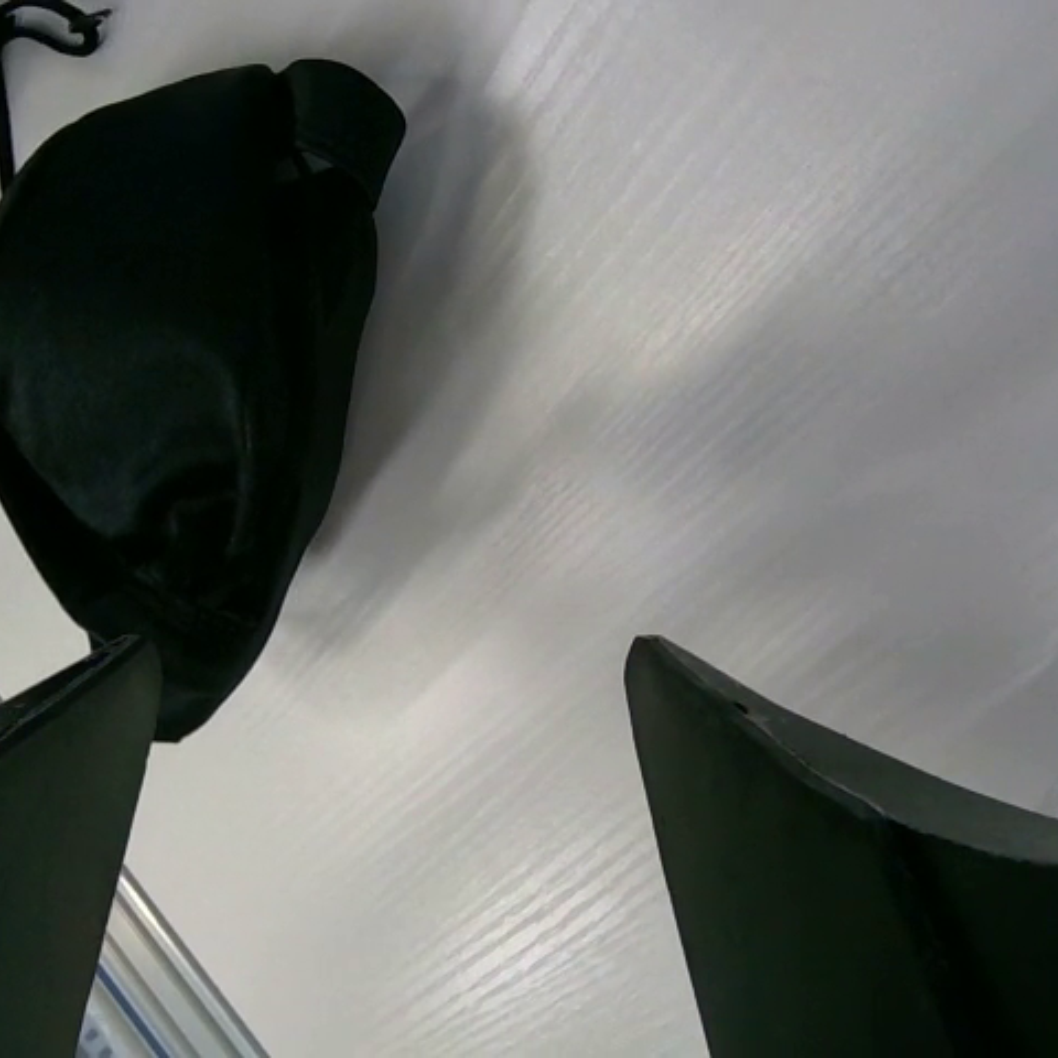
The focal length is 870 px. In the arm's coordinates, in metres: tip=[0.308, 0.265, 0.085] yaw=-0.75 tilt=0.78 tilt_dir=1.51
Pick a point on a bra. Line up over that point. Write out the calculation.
Bra: pixel (159, 375)
Spot straight below the gripper: (552, 547)
Offset right in the picture: about -0.062 m
Offset up in the picture: about 0.043 m
Picture right, in the arm's axes = (cos(yaw), sin(yaw)) = (cos(-0.75), sin(-0.75)) = (0.732, -0.682)
Picture up, in the arm's axes = (-sin(yaw), cos(yaw)) = (0.682, 0.732)
Move = offset right * picture right + offset up * picture up = -0.062 * (0.732, -0.682) + 0.043 * (0.682, 0.732) = (-0.016, 0.074) m
Target = tip + move = (0.308, 0.265) + (-0.016, 0.074) = (0.292, 0.339) m
Distance to move = sqrt((-0.016)^2 + 0.074^2) = 0.076 m
Lined up before the move (within 0.02 m)? 0.076 >= 0.02, so no
